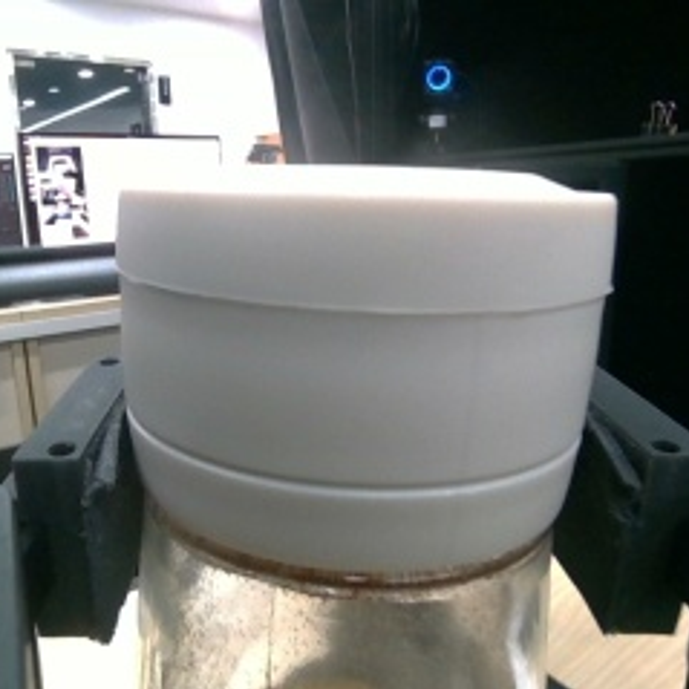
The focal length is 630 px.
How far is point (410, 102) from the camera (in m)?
1.55
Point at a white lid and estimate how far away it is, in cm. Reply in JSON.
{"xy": [361, 347], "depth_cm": 5.9}
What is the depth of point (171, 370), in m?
0.07
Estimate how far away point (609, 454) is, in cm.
7.7
